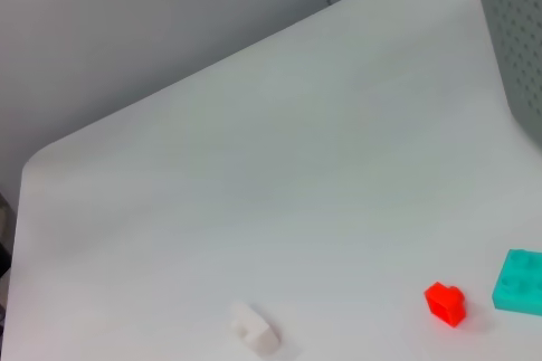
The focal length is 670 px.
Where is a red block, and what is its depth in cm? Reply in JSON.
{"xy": [445, 301], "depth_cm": 32.3}
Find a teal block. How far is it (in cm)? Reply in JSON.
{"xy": [534, 284], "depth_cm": 31.8}
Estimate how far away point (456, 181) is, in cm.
40.8
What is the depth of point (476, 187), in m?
0.398
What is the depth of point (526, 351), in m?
0.304
